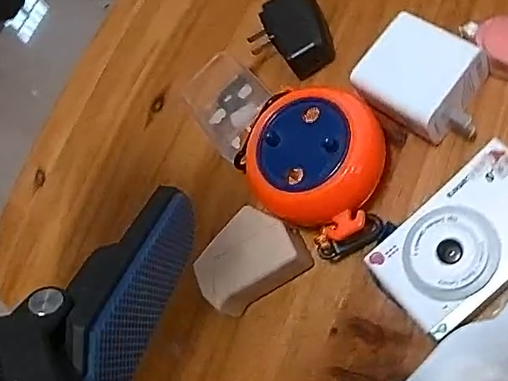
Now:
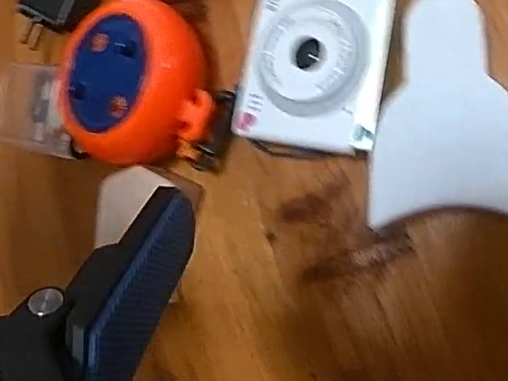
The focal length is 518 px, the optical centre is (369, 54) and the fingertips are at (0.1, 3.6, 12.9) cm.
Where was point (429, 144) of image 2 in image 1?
[473, 367]
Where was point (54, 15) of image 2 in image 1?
[287, 50]
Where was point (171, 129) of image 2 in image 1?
[322, 220]
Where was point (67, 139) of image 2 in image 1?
[238, 147]
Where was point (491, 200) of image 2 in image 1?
out of view
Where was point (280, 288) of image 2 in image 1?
[313, 363]
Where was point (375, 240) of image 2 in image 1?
out of view
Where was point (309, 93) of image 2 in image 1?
[430, 279]
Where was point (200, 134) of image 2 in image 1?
[340, 237]
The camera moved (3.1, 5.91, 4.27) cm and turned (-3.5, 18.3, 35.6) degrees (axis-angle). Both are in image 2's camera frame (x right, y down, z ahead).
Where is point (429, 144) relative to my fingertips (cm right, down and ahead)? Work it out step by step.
In image 1: (473, 367)
Lens distortion: too large to triangulate
Depth by eye ~ 16.6 cm
Right of the camera = (x - centre x) * depth / focal length = (429 - 369) * 16.6 / 518 = 1.9 cm
Down from the camera = (y - centre y) * depth / focal length = (144 - 54) * 16.6 / 518 = 2.9 cm
Offset = (right, down, depth) - fingertips = (1.9, 2.9, 16.6) - (0.1, 3.6, 12.9) = (1.8, -0.7, 3.7) cm
If I closed now, would that point be between the fingertips? no
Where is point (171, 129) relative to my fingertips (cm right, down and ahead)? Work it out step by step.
In image 1: (322, 220)
Lens distortion: large, but it has little effect on this depth
With the camera's turn undone = (322, 220) rotated by (3.5, -18.3, -35.6) degrees = (262, 242)
Parallax in y = 242 - 129 = 113 px
Pixels from centre = 242 - 54 = 188 px
Depth = (focal length * move down - pixels from centre * move ahead) / parallax = (518 * 5.91 - 188 * 4.27) / 113 = (3061.38 - 802.76) / 113 = 2258.62 / 113 = 20.0 cm
Right of the camera ~ -8.1 cm
Down from the camera ~ 3.1 cm
Offset = (right, down, depth) - fingertips = (-8.1, 3.1, 20.0) - (0.1, 3.6, 12.9) = (-8.2, -0.5, 7.1) cm
If I closed now, would that point be between the fingertips? no
